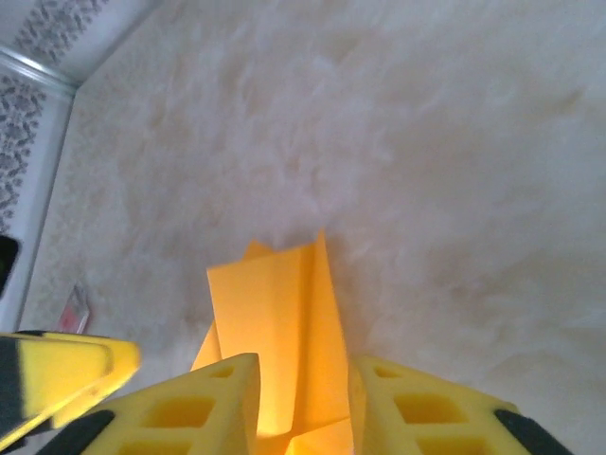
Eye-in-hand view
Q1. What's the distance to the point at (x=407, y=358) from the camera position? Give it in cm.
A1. 17.2 centimetres

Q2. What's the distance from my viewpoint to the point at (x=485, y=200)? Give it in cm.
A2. 16.7 centimetres

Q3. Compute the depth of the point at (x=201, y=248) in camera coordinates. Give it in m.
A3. 0.303 metres

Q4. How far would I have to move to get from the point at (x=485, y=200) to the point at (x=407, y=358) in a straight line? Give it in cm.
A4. 8.0 centimetres

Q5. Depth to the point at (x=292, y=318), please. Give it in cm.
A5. 20.4 centimetres

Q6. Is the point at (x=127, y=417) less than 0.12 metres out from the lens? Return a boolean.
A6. true

